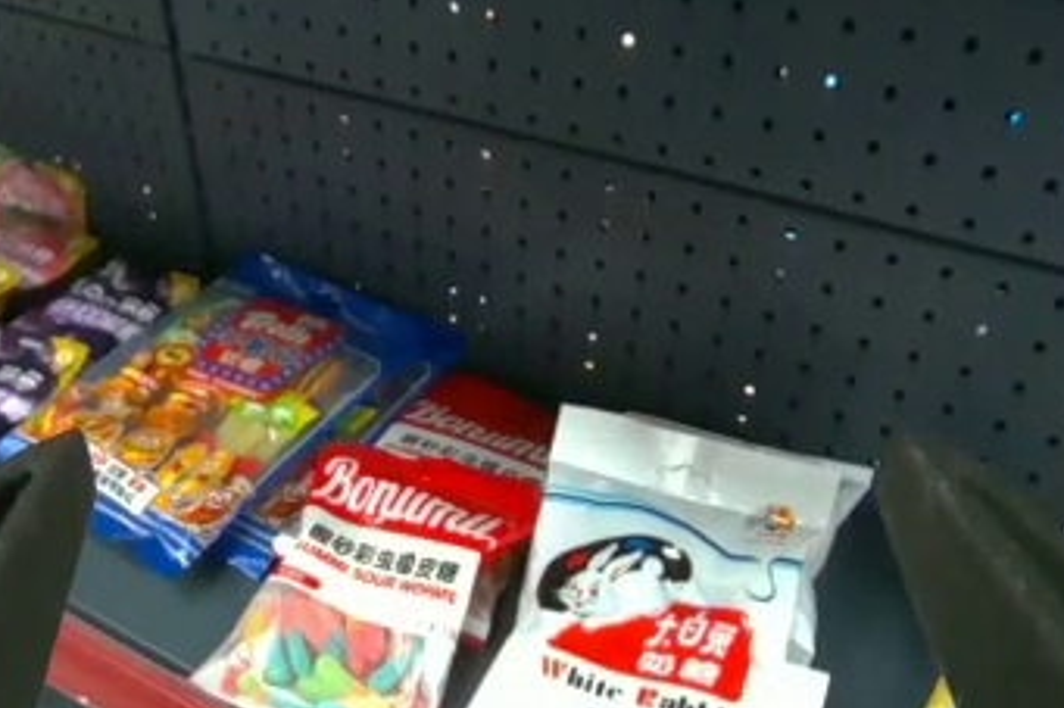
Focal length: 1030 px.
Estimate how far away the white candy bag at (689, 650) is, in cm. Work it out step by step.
Real size ≈ 13.7 cm
Endpoints: (521, 602), (815, 687)
Size in the image = √((815 − 521)² + (687 − 602)²) = 306 px
Depth = focal length × real size / size in the image = 1030 × 13.7 / 306 = 46.1 cm
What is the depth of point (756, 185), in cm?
50.2
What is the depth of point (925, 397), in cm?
52.5
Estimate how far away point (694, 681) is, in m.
0.458
